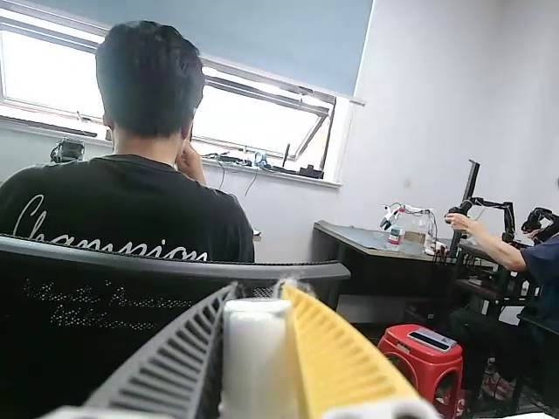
Query: camera to the surface at (x=396, y=268) distance pls
Result: Roughly 2.14 meters from the viewpoint.
Query: what depth is the surface at (x=400, y=153) at
Result: I'd estimate 2.22 meters.
Query: camera distance: the surface at (x=384, y=248) less than the surface at (x=334, y=159)? Answer yes or no.
Result: Yes
Query: Distance of the surface at (x=260, y=149) from camera < 1 meter? Answer yes or no.
Result: No
Query: Need depth of the surface at (x=355, y=257) from the camera.
Result: Roughly 2.06 meters.
Query: How far away does the surface at (x=307, y=205) sit from the point where this was shot?
Result: Close to 2.11 meters.
